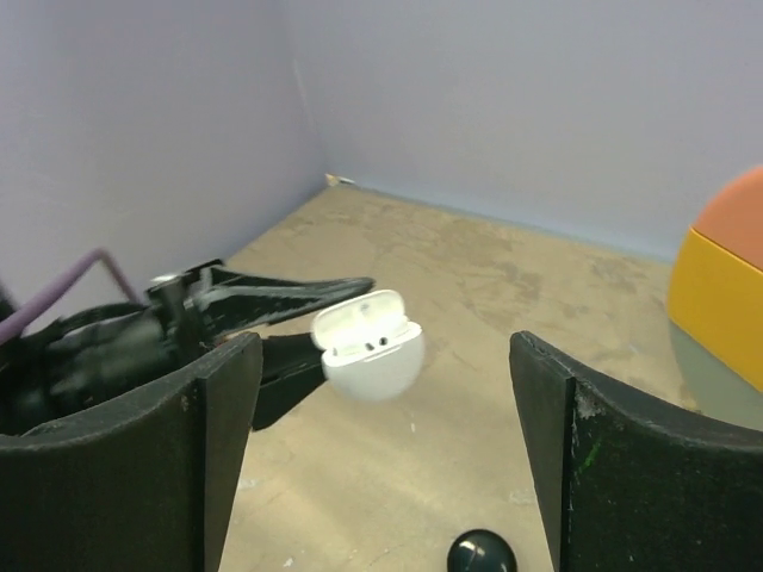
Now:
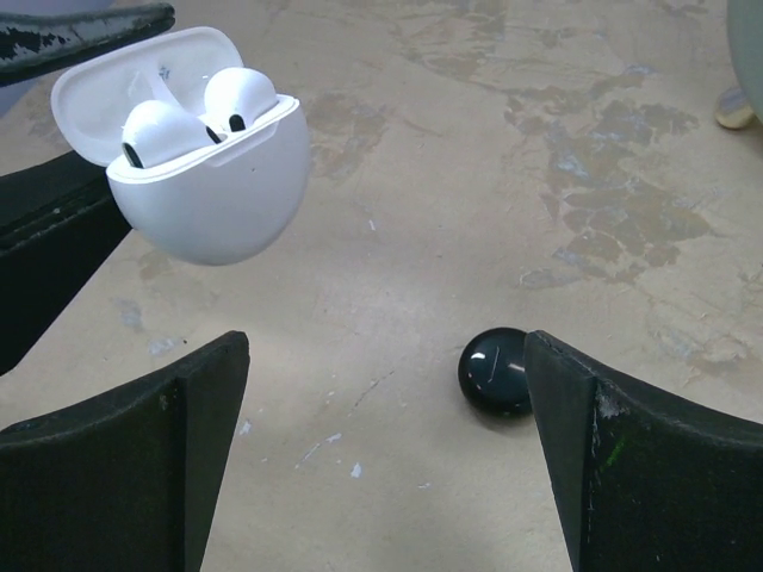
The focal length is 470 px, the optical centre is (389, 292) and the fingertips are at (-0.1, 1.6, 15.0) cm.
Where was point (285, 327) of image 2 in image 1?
[333, 491]
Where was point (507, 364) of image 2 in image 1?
[482, 558]
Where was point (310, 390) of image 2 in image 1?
[340, 544]
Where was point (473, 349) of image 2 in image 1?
[463, 540]
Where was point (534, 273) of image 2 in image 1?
[522, 492]
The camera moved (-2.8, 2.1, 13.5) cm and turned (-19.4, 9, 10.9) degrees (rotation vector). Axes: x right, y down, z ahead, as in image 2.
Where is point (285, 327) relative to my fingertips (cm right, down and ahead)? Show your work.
Match in image 1: (333, 491)
Lens distortion: small, but the point shifts too little to triangulate reliably
Depth ≈ 29.6 cm
Right of the camera = (x - centre x) · depth / focal length = (285 - 389) · 29.6 / 470 = -6.5 cm
Down from the camera = (y - centre y) · depth / focal length = (327 - 292) · 29.6 / 470 = 2.2 cm
Offset = (right, down, depth) - fingertips = (-6.5, 2.2, 29.6) - (-0.1, 1.6, 15.0) = (-6.4, 0.6, 14.6) cm
Between the fingers? no
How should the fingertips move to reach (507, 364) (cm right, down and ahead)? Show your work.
Match in image 1: (482, 558)
Lens distortion: small
With the camera's turn undone = (482, 558) rotated by (19.4, -9, -10.9) degrees = (429, 361)
Parallax in x = 429 - 507 = -78 px
Pixels from centre = 429 - 389 = 40 px
Depth = (focal length · move right - pixels from centre · move ahead) / parallax = (470 · (-2.8) - 40 · 13.5) / (-78) = (-1316 - 540) / (-78) = -1856 / (-78) = 23.8 cm
Right of the camera = (x - centre x) · depth / focal length = (507 - 389) · 23.8 / 470 = 6.0 cm
Down from the camera = (y - centre y) · depth / focal length = (364 - 292) · 23.8 / 470 = 3.6 cm
Offset = (right, down, depth) - fingertips = (6.0, 3.6, 23.8) - (-0.1, 1.6, 15.0) = (6.1, 2.0, 8.8) cm
Between the fingers? no
